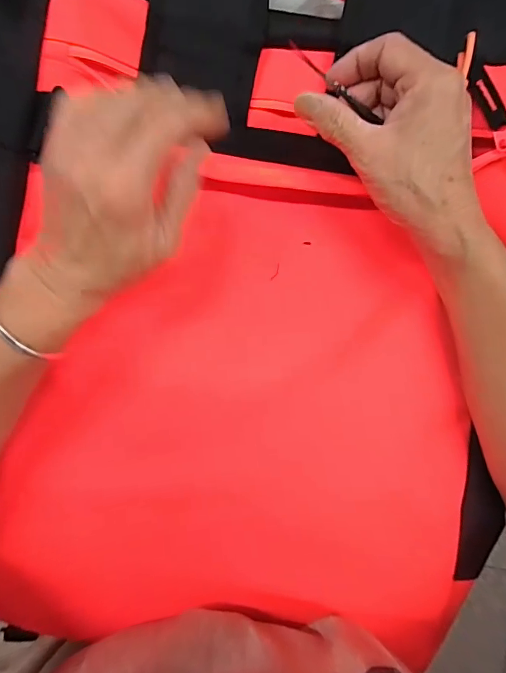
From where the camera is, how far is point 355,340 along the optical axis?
11.32 inches

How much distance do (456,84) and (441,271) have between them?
0.102 m

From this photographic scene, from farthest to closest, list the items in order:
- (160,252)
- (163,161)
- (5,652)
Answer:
(5,652)
(160,252)
(163,161)

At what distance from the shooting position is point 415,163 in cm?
22.6

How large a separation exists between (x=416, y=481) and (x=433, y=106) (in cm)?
24.1

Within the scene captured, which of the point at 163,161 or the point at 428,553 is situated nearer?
the point at 163,161

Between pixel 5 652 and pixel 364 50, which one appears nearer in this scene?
pixel 364 50

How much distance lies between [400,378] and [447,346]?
39 millimetres

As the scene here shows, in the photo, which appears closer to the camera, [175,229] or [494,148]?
[175,229]

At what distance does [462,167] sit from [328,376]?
0.153m

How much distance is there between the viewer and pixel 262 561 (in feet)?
0.900

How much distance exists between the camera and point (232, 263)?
29.0cm

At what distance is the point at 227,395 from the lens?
292 mm

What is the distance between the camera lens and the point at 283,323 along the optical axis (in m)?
0.293

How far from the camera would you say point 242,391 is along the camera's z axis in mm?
293

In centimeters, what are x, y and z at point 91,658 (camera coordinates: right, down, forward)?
(-9.3, 18.3, 23.2)

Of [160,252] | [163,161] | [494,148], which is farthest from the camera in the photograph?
[494,148]

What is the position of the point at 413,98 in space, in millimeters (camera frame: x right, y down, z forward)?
(89, -134, 223)

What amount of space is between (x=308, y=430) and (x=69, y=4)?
1.042 feet

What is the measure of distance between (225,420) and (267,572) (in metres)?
0.102

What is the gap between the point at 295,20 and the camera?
27.9cm

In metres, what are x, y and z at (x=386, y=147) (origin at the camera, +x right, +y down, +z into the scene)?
(0.077, -0.110, 0.230)

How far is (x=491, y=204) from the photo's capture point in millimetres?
285
